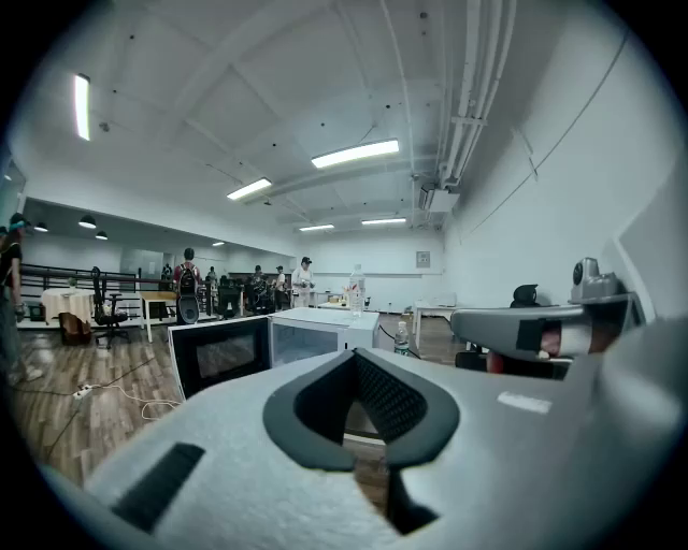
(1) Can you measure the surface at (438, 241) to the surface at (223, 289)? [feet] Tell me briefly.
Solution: About 22.0 feet.
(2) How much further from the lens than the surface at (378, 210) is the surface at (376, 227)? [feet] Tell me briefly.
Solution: About 2.8 feet.
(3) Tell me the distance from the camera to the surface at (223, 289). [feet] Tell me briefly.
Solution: The surface at (223, 289) sits about 10.1 feet away.
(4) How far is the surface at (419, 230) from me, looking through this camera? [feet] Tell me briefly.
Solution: 18.4 feet, roughly.
